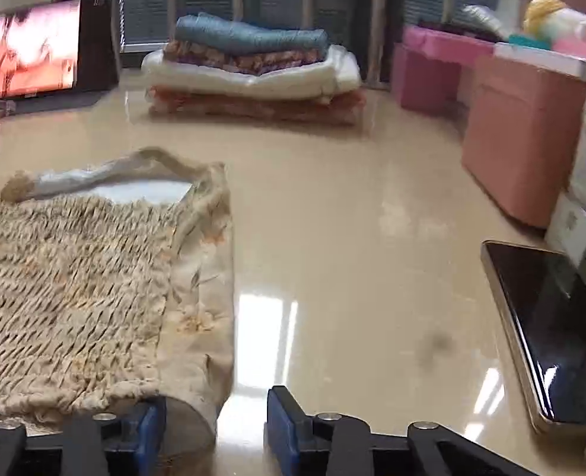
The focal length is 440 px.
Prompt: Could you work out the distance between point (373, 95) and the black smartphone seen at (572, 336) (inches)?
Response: about 24.1 inches

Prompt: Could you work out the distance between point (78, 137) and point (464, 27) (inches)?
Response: about 21.9 inches

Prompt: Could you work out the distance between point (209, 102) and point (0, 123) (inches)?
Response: about 12.9 inches

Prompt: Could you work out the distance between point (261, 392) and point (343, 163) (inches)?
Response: about 11.3 inches

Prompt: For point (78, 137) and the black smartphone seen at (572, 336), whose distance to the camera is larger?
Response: point (78, 137)

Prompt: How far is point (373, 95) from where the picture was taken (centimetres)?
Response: about 73.6 centimetres

